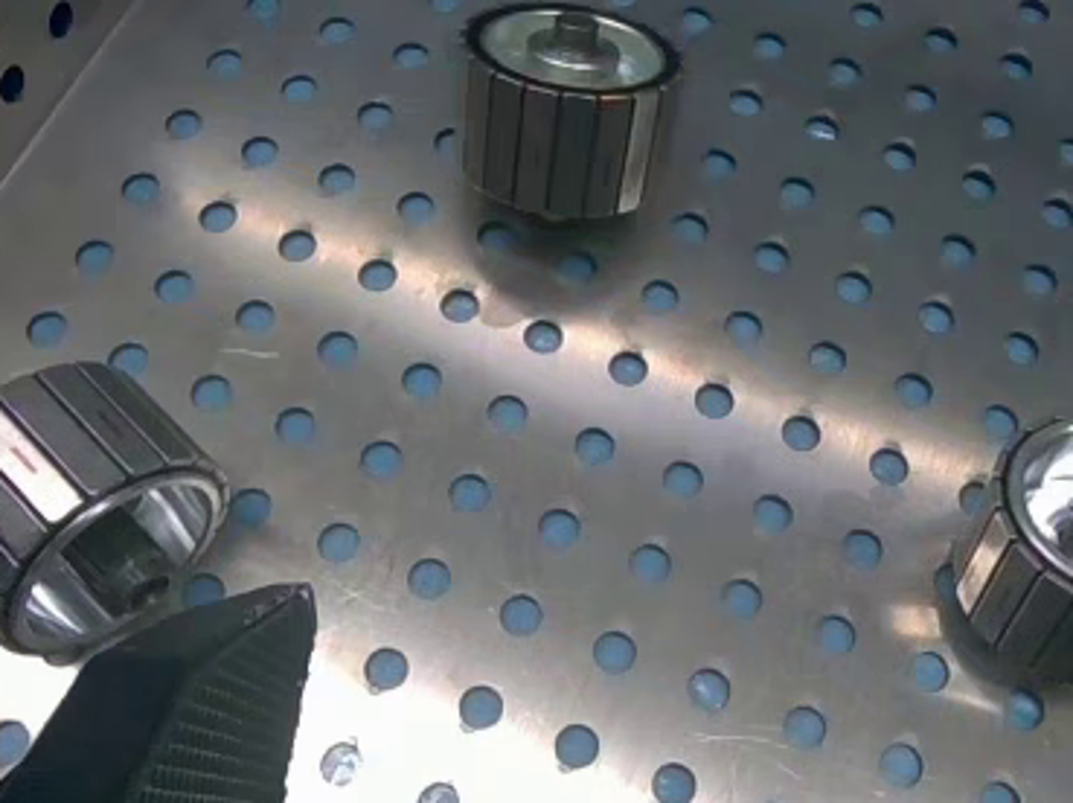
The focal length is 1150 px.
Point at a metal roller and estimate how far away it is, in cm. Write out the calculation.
Position in the image: (568, 82)
Endpoints: (567, 220), (574, 7)
Size in the image = √((574 − 567)² + (220 − 7)²) = 213 px
Real size ≈ 3.8 cm
Depth = focal length × real size ÷ size in the image = 1150 × 3.8 ÷ 213 = 20.5 cm
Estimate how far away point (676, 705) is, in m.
0.181
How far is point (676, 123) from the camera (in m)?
0.230
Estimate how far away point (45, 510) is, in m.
0.150
